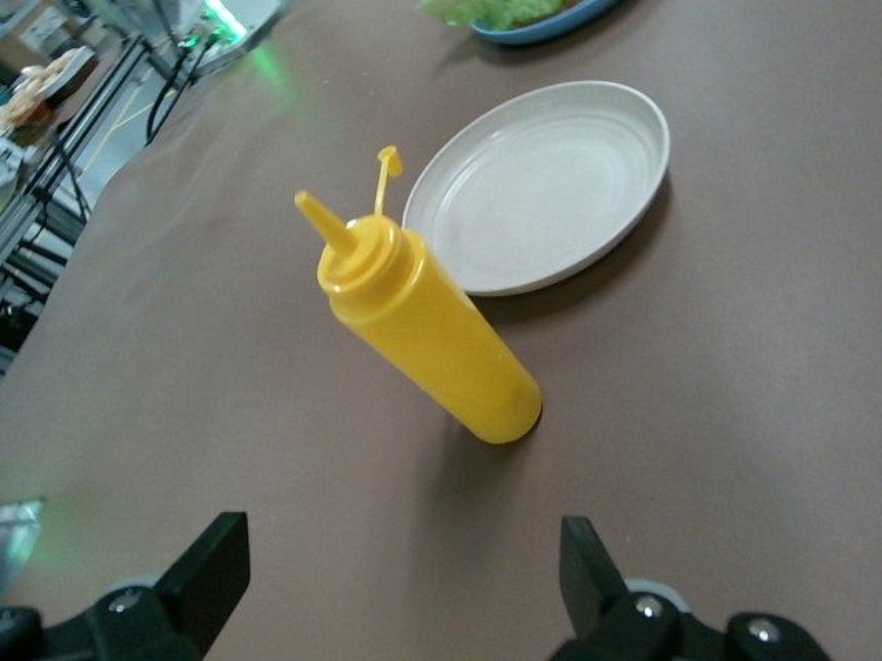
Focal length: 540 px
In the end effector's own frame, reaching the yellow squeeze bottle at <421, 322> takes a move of 2 mm right, 58 mm up and 56 mm forward.
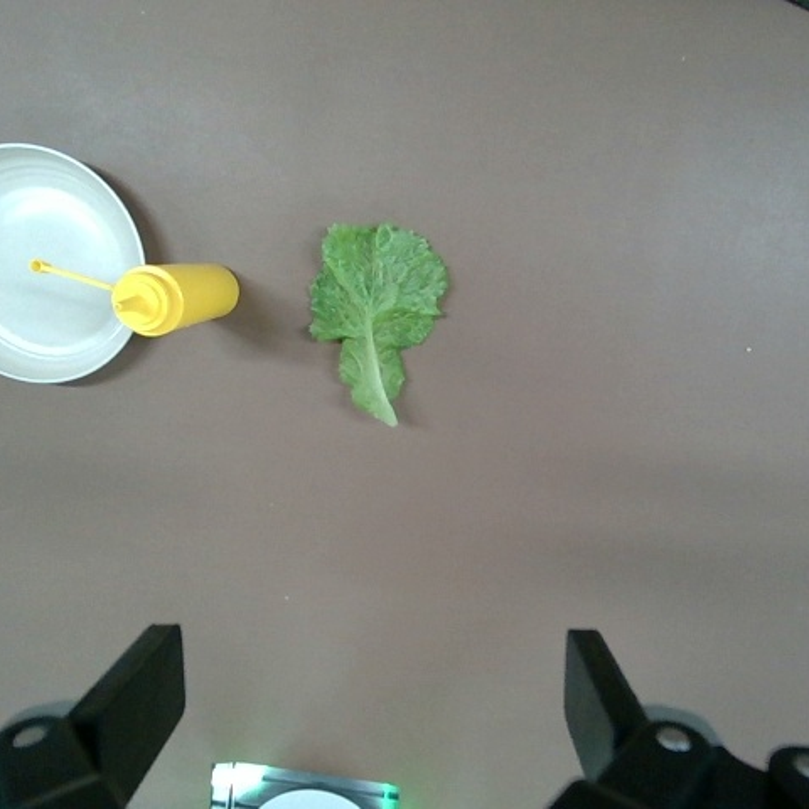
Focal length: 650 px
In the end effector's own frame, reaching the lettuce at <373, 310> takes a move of 29 mm left, 96 mm up and 410 mm forward.
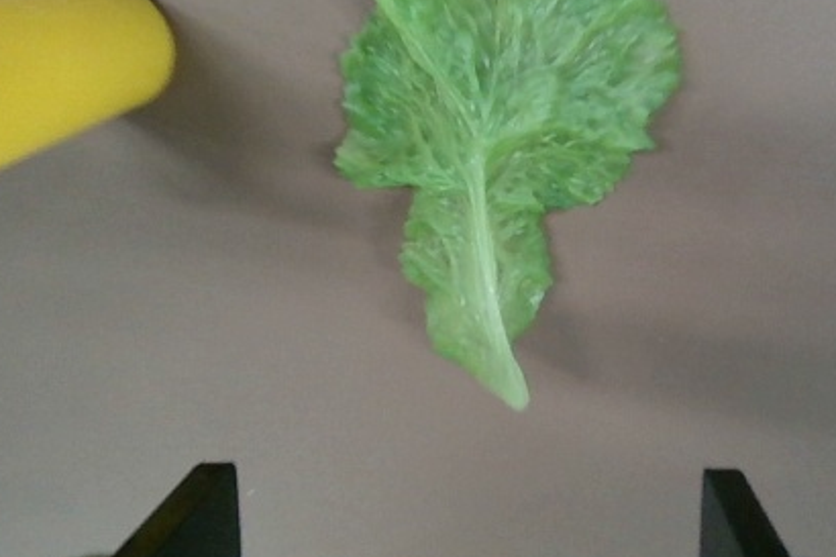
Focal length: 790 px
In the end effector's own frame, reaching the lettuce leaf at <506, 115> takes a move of 4 mm right, 75 mm up and 122 mm forward.
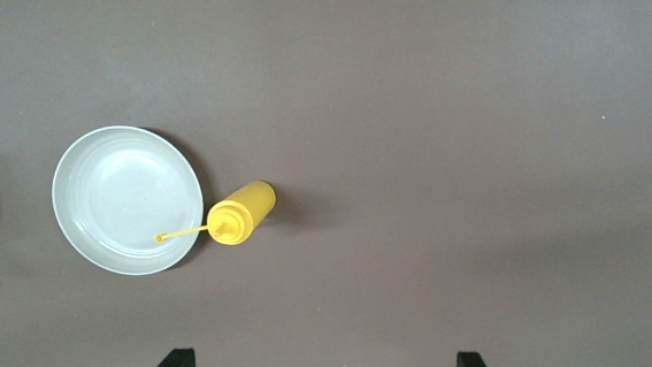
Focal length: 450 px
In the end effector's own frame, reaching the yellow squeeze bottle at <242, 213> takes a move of 107 mm left, 12 mm up and 297 mm forward.
